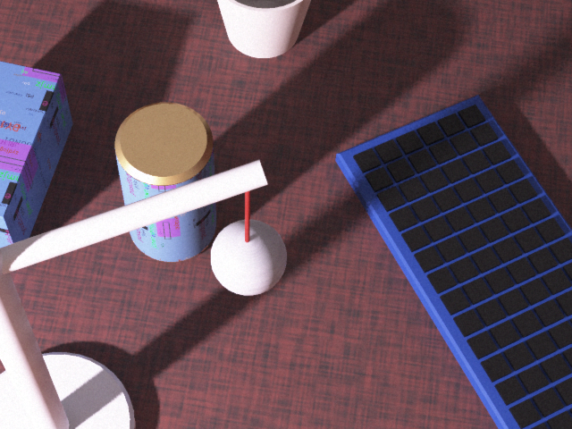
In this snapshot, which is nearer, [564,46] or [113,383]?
[113,383]

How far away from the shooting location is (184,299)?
2.807ft

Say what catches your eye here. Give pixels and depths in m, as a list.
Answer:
- ball (248, 258): 0.632 m

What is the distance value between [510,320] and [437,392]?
0.076 meters

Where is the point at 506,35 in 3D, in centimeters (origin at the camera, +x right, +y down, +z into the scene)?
(18.6, -15.2, 98.4)

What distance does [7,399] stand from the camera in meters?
0.800

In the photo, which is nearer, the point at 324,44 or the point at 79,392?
the point at 79,392

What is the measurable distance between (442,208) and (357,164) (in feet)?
0.246

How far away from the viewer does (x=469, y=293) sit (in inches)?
33.35

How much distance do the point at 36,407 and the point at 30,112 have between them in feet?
0.764

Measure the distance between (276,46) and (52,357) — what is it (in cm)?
31.3

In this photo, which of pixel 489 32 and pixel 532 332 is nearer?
pixel 532 332

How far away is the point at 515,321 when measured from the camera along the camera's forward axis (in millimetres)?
838

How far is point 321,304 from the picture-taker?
858 millimetres

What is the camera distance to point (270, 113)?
93.7cm

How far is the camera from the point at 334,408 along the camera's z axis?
32.25 inches

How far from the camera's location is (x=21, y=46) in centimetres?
96.1

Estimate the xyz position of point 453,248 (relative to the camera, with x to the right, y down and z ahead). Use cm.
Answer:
(12.5, 2.5, 86.5)
